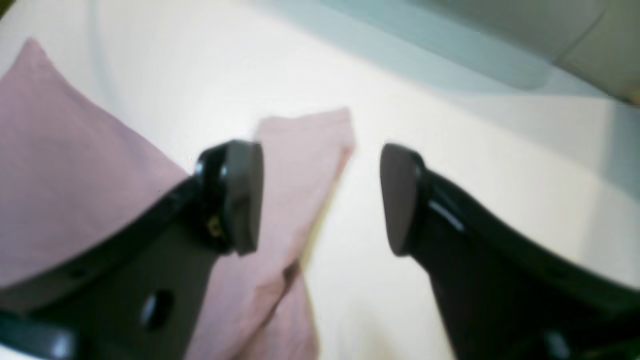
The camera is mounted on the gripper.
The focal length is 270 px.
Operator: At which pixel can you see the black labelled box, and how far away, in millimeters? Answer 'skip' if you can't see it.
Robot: skip
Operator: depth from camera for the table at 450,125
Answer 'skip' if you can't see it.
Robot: 336 millimeters
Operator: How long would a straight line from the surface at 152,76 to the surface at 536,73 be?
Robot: 500 millimeters
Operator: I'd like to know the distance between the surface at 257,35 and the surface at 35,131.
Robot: 288 millimeters
